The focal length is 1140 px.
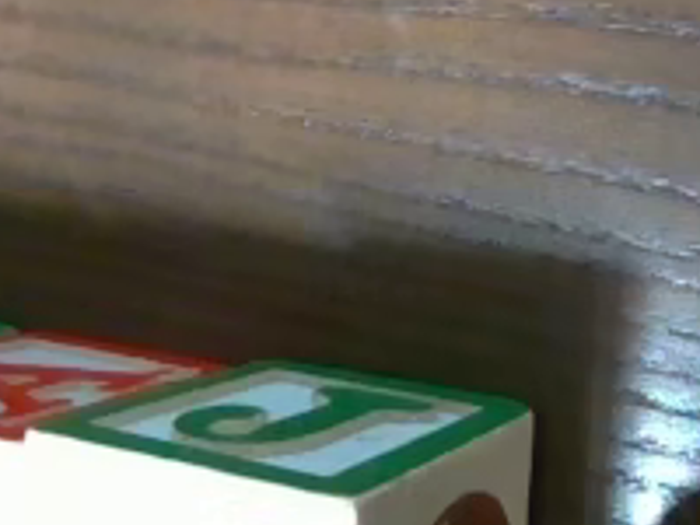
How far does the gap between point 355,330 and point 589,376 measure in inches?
0.94

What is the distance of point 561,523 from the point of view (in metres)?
0.100

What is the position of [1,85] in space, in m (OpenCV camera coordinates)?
(-0.035, -0.019, 0.132)

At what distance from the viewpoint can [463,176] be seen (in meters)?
0.102

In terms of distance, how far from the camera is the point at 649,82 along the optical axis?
9.2cm

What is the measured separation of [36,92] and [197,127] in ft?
0.069

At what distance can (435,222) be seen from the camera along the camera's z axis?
104mm

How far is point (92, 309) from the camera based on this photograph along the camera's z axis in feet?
0.420

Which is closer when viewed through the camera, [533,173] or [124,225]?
[533,173]

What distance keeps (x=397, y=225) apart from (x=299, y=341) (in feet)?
0.052

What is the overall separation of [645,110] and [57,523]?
0.055 meters

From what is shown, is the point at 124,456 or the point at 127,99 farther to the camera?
the point at 127,99

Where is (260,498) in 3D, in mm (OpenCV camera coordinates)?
(-6, 16, 80)

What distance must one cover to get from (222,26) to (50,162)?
0.086ft

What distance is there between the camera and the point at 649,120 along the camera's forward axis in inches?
3.62

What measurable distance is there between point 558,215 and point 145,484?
0.129 feet

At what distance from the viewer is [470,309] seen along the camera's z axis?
0.339ft

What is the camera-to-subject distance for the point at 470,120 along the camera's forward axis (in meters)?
0.101

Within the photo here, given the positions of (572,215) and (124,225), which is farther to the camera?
(124,225)

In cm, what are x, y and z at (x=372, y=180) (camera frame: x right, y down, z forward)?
(0.3, -0.8, 10.8)

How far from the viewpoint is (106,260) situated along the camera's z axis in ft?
0.414
